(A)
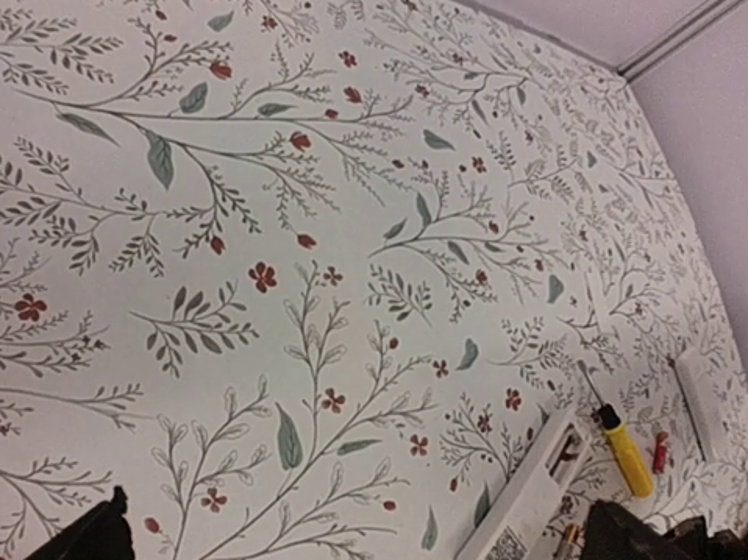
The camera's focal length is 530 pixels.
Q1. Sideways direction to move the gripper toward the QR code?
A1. right

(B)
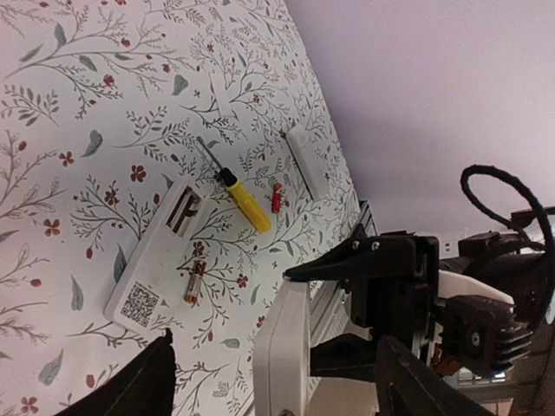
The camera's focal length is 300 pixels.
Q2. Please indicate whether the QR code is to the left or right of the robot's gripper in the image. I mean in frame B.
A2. left

